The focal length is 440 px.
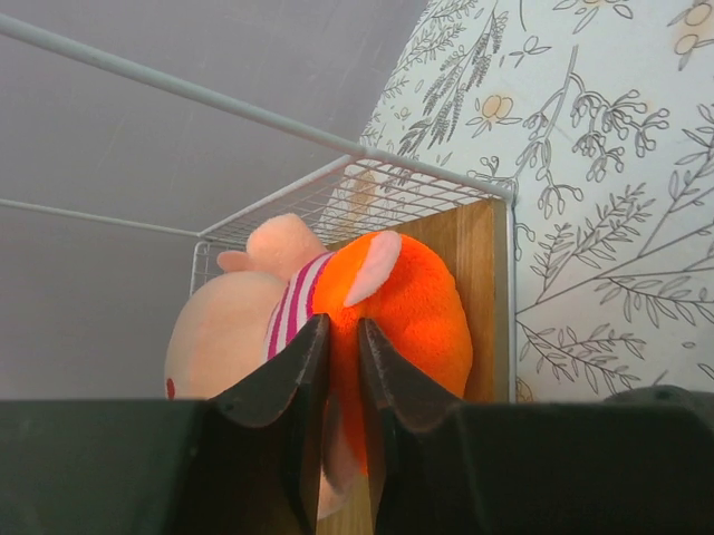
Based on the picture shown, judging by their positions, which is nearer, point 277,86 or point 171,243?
point 277,86

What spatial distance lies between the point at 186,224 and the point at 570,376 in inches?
10.59

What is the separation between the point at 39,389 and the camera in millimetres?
369

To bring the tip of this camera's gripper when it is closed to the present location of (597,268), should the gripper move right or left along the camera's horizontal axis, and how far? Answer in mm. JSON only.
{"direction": "right", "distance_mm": 90}

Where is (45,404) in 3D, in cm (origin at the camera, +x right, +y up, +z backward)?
(-2.3, -1.0, -3.3)

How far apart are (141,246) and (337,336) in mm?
240

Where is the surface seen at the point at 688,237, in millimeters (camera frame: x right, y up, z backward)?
(104, 10, -132)

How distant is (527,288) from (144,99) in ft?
0.785

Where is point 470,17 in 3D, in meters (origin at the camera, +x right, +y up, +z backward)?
(0.063, 0.131, -0.224)

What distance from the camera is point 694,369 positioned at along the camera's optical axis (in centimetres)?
12.7

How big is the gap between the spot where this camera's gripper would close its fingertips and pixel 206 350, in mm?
70

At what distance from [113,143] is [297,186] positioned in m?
0.161

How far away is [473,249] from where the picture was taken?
0.615ft

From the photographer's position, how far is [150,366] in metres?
0.401

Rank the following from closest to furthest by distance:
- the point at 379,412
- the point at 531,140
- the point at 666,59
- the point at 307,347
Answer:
the point at 379,412, the point at 307,347, the point at 666,59, the point at 531,140

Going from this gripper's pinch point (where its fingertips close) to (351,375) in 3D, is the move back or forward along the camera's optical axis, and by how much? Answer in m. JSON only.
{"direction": "back", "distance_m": 0.018}

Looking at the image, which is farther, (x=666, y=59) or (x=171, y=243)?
(x=171, y=243)

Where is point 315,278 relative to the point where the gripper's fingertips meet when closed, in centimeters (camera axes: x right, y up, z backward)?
(-1.1, 1.6, -1.2)

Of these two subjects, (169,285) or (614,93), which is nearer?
(614,93)

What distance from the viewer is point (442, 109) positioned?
0.764ft

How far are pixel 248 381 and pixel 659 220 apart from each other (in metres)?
0.137

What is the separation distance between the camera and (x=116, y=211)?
0.976 feet

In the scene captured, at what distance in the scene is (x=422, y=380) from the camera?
0.090 meters

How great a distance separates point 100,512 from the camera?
0.028m

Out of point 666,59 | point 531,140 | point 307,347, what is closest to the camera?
point 307,347

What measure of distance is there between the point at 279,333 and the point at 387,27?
8.57 inches

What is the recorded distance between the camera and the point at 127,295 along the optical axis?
34.5cm
